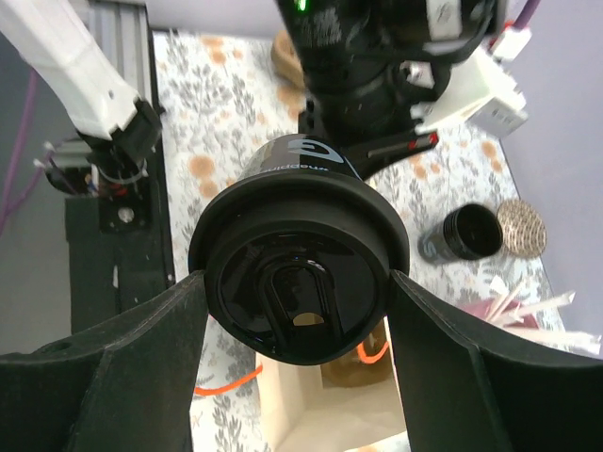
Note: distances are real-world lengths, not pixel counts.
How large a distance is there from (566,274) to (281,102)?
64.9 cm

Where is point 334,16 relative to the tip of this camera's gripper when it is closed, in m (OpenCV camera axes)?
(0.019, -0.131, 0.044)

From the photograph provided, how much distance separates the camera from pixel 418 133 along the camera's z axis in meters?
0.251

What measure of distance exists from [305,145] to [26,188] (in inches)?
20.02

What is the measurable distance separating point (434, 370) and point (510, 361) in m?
0.035

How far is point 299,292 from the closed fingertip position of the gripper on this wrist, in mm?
11

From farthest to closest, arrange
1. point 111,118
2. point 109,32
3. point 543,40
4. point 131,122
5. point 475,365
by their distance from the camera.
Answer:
1. point 543,40
2. point 109,32
3. point 131,122
4. point 111,118
5. point 475,365

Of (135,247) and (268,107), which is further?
(268,107)

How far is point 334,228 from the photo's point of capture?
12.1 centimetres

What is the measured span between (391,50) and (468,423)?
0.193 meters

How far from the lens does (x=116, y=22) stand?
2.037 ft

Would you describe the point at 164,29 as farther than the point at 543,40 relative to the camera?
No

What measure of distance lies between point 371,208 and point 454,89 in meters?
0.157

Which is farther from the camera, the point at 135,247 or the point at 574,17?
the point at 574,17

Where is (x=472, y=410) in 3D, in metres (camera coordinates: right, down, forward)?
(0.034, 0.036, 0.073)

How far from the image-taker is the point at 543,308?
0.477 m

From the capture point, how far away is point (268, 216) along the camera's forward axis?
12.4 cm

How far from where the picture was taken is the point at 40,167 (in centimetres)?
51.7

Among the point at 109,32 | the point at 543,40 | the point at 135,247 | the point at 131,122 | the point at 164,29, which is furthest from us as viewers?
the point at 543,40

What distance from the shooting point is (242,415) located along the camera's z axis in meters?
0.499

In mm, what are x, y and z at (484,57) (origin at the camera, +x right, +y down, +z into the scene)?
(120, -113, 240)

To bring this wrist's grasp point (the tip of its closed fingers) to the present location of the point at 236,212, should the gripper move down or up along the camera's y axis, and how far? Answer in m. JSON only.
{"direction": "up", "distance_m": 0.026}

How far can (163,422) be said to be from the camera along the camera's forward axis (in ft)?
0.318

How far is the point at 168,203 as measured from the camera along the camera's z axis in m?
0.556

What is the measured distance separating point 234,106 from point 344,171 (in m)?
0.551

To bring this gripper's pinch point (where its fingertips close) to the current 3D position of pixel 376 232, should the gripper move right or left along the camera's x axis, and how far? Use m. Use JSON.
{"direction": "right", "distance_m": 0.029}

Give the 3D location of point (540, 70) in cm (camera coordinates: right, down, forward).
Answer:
(48.3, -32.4, 74.1)
